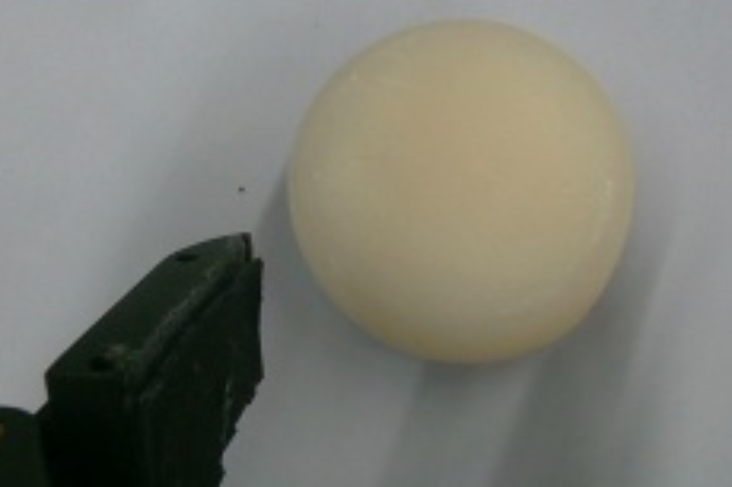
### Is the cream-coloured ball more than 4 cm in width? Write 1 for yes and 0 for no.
1

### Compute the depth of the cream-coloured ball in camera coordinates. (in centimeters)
12.1 cm.

